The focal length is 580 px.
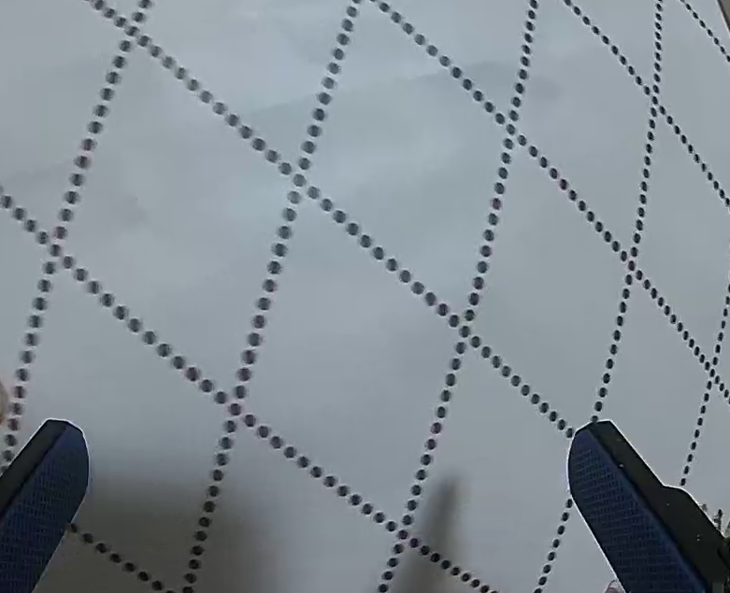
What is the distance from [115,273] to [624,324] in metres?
0.161

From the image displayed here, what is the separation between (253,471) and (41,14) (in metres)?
0.144

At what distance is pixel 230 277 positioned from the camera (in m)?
0.149

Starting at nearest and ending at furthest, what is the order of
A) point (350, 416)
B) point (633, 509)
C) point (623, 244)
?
point (633, 509)
point (350, 416)
point (623, 244)

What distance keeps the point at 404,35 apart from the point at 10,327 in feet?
0.462

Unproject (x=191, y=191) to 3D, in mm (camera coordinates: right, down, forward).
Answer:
(-46, -27, 146)

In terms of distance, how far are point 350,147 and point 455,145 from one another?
0.032 meters

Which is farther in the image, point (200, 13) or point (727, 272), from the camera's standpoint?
point (727, 272)

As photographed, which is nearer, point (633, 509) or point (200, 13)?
point (633, 509)

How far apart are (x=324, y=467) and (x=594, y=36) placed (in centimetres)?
17.0

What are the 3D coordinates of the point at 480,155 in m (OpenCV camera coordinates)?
(0.035, -0.042, 0.168)

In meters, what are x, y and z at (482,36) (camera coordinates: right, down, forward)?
(0.039, -0.082, 0.168)

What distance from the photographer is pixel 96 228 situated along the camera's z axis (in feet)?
0.457

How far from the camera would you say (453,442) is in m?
0.168

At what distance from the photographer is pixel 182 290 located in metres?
0.146

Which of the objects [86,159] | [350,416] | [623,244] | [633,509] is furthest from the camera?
[623,244]

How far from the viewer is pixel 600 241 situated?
0.181 m

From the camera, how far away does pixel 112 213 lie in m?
0.140

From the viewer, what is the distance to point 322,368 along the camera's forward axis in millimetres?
157

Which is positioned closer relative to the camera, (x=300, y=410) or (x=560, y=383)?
(x=300, y=410)

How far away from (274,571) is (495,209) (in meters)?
0.126

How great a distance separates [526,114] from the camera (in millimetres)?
172

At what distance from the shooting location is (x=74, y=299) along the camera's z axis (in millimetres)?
138
